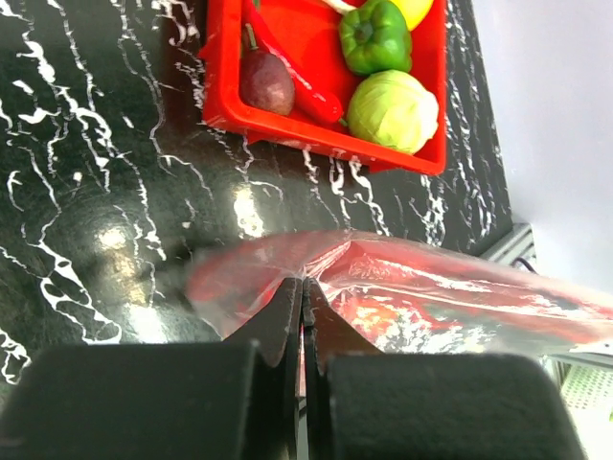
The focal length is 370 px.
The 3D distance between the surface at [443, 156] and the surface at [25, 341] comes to 43.7 centimeters.
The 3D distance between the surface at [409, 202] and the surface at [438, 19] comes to 23.3 centimeters.
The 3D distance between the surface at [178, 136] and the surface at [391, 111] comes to 21.4 centimeters.
